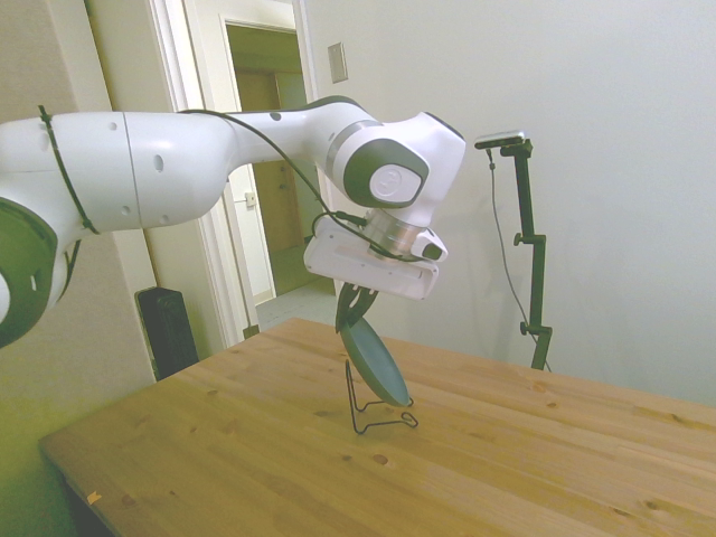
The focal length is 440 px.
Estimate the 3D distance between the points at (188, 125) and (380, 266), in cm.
32.6
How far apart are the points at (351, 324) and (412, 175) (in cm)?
27.8
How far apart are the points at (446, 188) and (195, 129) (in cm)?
31.4
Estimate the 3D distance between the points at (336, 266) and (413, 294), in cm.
13.2
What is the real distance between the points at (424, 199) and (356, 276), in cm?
15.2
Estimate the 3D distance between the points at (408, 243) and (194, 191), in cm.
29.3
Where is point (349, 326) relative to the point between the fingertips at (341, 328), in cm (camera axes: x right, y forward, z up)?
1.3, -1.3, 0.5
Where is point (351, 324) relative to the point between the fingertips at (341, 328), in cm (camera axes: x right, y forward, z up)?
1.6, -1.4, 0.7
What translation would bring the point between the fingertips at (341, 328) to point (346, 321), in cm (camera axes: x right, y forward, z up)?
0.8, -1.9, 1.3
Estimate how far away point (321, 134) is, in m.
0.540
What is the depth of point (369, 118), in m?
0.533
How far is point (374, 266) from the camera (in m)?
0.636
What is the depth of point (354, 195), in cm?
50.9
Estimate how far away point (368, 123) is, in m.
0.515
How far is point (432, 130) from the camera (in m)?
0.526
